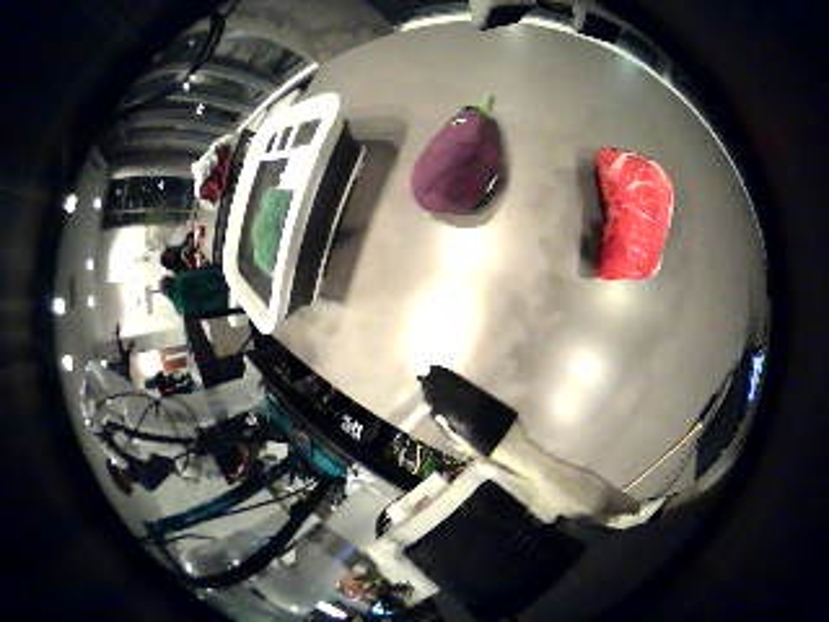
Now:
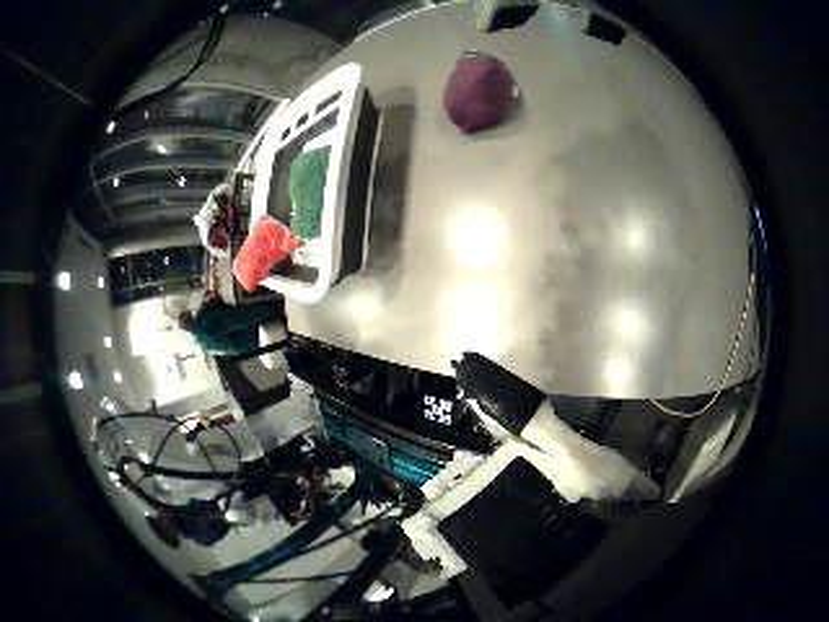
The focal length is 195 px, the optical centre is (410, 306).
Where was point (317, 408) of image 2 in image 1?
[263, 392]
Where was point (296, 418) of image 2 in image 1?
[246, 396]
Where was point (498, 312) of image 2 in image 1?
[406, 379]
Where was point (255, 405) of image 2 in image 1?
[212, 374]
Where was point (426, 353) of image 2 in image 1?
[350, 384]
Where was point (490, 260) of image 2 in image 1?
[410, 338]
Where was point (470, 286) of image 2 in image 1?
[390, 351]
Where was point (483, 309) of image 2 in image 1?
[395, 372]
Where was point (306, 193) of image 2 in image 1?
[264, 244]
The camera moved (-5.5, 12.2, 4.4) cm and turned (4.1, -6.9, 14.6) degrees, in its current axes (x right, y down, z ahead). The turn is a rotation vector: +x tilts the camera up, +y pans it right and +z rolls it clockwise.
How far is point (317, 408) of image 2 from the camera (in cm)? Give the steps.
Match in image 1: (263, 392)
Lens distortion: too large to triangulate
Estimated depth ≈ 41.9 cm
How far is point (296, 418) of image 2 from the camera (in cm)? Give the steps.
Match in image 1: (246, 396)
Lens distortion: too large to triangulate
Estimated depth ≈ 39.1 cm
